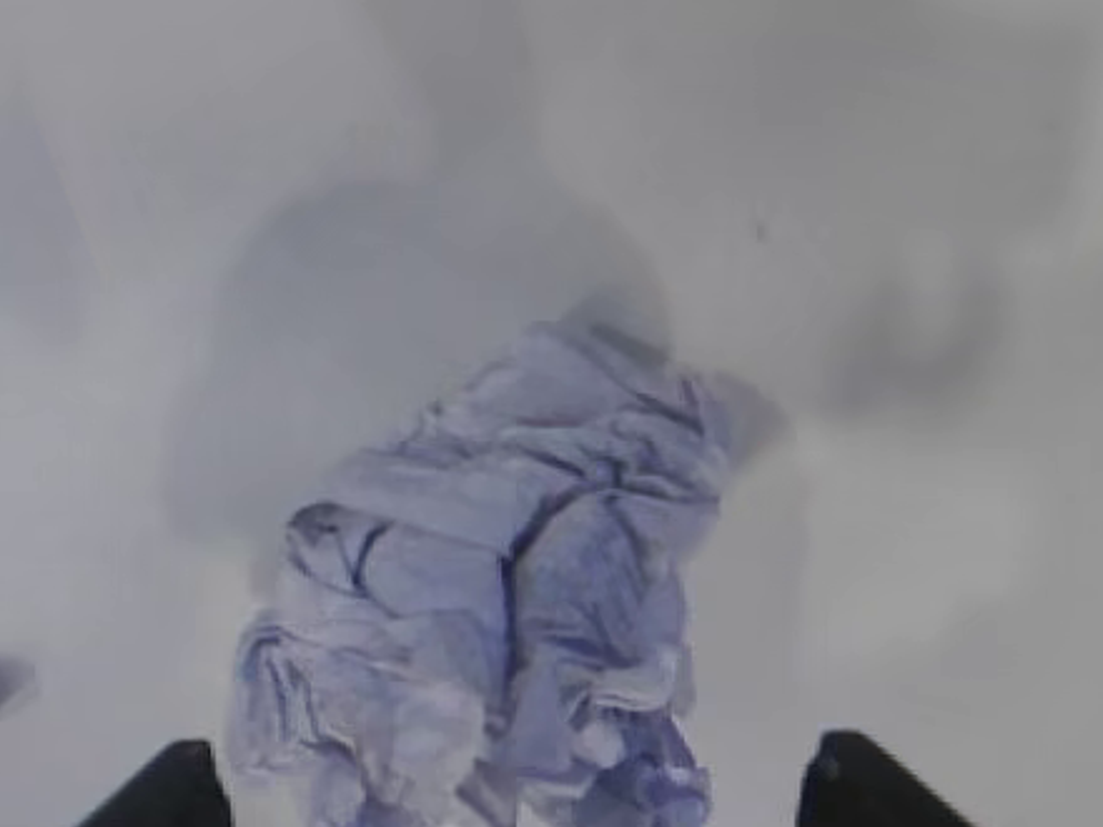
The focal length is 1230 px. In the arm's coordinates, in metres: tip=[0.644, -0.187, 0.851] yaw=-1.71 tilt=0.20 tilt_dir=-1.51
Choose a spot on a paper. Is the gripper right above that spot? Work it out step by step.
Paper: pixel (495, 620)
Spot straight below the gripper: (483, 705)
Gap right in the image ≈ 0.002 m
Gap up in the image ≈ 0.008 m
Image right, in the arm's axes = (cos(yaw), sin(yaw)) = (cos(-1.71), sin(-1.71)) = (-0.139, -0.990)
Image up, in the arm's axes = (-sin(yaw), cos(yaw)) = (0.990, -0.139)
Move = gap right × image right + gap up × image up = 0.002 × (-0.139, -0.990) + 0.008 × (0.990, -0.139) = (0.008, -0.003) m
Goal = tip + move = (0.644, -0.187) + (0.008, -0.003) = (0.652, -0.190) m
Length of the move = √(0.008² + (-0.003)²) = 0.009 m
Lined up (within 0.02 m)? 0.009 < 0.02, so yes
